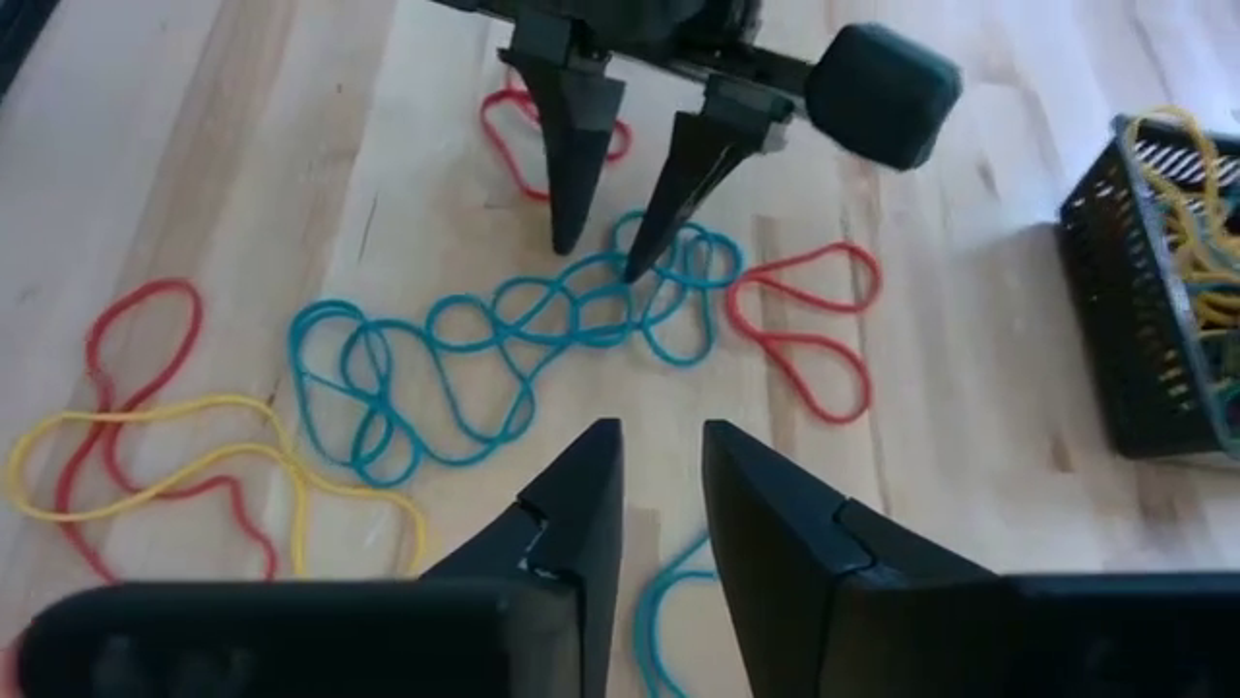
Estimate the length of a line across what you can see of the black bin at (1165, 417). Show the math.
Actual size: about 14.4 cm
Edges: (1118, 117), (1161, 455)
Size in the image = sqrt((1161 - 1118)^2 + (455 - 117)^2) = 341 px
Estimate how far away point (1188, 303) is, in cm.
25.6
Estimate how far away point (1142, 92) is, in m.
0.371
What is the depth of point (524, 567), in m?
0.059
